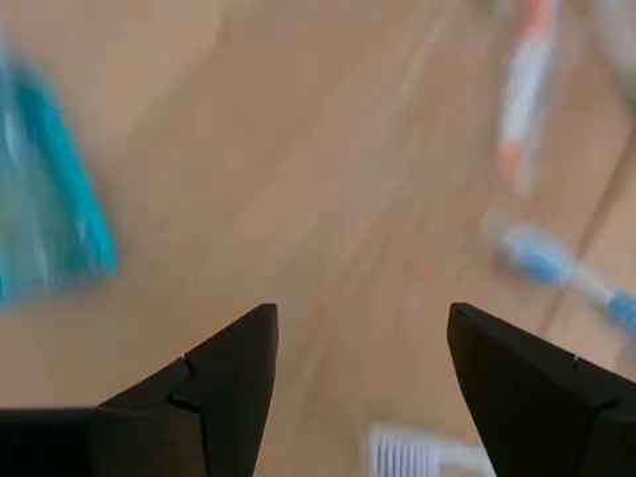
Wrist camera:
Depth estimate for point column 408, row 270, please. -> 178 mm
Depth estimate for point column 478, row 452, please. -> 178 mm
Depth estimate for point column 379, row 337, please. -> 171 mm
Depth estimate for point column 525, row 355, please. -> 74 mm
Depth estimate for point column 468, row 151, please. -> 193 mm
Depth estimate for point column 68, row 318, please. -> 139 mm
